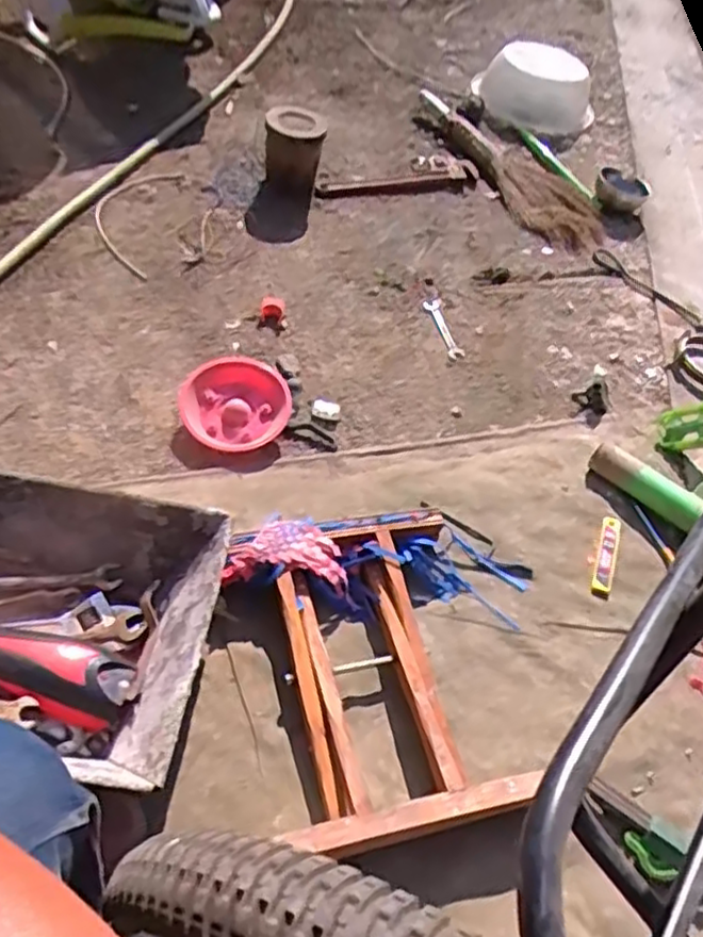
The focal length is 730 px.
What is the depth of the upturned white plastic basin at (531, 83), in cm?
169.4
